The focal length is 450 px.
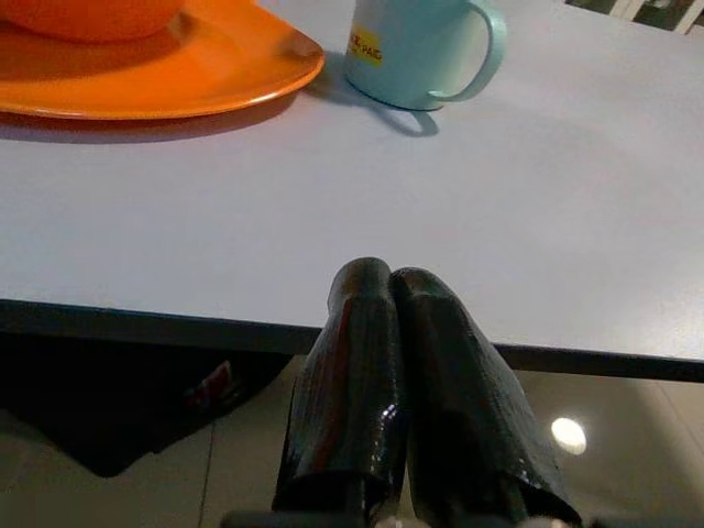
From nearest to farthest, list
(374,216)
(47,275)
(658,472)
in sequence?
(47,275) → (374,216) → (658,472)

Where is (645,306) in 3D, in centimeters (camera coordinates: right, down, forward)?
(13.6, 2.2, 20.6)

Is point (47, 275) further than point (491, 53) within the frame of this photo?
No

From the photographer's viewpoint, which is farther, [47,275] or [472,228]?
[472,228]

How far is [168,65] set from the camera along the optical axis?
0.791 feet

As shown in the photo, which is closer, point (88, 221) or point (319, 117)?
point (88, 221)

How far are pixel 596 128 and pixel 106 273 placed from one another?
0.336m

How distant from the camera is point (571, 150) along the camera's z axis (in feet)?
0.970

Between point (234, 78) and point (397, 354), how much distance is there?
0.740ft

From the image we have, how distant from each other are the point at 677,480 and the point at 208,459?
867 mm

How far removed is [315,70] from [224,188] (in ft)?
0.314

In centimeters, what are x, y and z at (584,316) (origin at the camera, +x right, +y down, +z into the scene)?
(10.0, 2.5, 19.2)

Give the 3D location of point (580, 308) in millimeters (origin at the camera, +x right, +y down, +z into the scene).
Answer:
(100, 22, 195)

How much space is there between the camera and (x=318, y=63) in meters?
0.252

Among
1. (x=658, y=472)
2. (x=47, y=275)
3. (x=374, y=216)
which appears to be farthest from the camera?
(x=658, y=472)

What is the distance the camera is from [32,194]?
0.165 m

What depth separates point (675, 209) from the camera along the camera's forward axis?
274 mm

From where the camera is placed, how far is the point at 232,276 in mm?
162

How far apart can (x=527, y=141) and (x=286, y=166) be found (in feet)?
0.549

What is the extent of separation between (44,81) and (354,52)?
16.1cm

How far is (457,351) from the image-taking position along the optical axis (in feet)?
0.213

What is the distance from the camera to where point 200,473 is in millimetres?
707

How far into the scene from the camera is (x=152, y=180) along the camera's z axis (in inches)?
7.23
